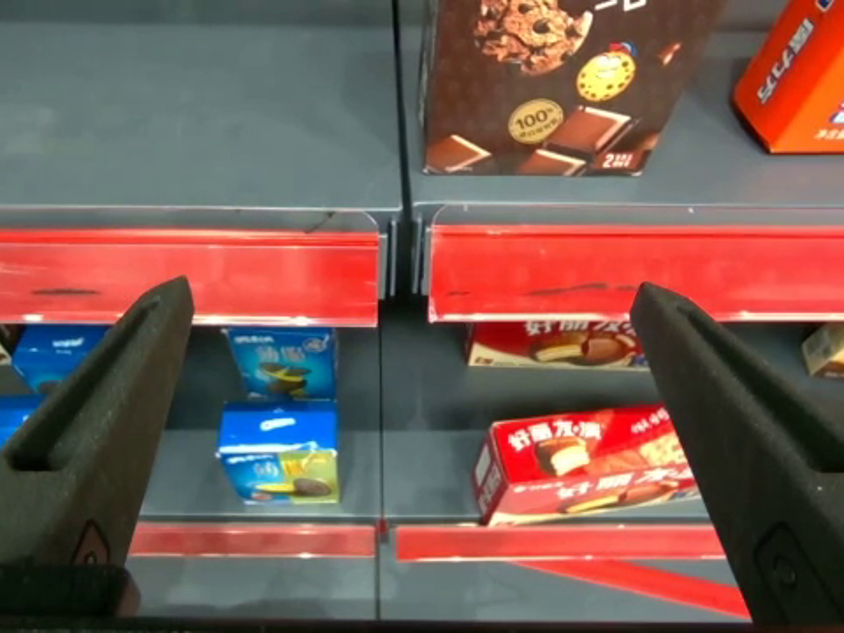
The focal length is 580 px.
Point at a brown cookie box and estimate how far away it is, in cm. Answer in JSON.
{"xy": [502, 99], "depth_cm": 20.3}
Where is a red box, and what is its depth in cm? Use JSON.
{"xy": [567, 465], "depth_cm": 48.3}
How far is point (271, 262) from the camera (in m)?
0.227
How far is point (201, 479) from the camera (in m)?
0.587
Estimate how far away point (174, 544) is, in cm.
57.9
